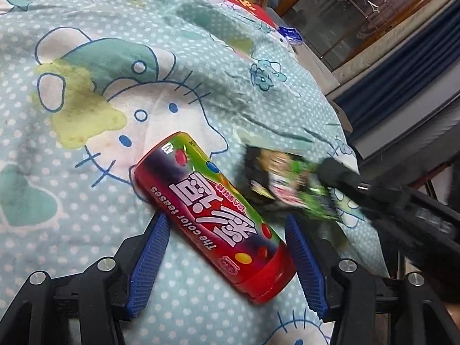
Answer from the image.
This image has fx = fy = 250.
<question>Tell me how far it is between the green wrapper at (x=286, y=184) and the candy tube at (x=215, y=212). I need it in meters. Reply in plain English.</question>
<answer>About 0.054 m.</answer>
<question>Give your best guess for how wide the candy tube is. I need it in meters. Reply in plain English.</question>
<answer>0.032 m, roughly.</answer>
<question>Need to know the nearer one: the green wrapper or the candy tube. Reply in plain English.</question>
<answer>It's the candy tube.</answer>
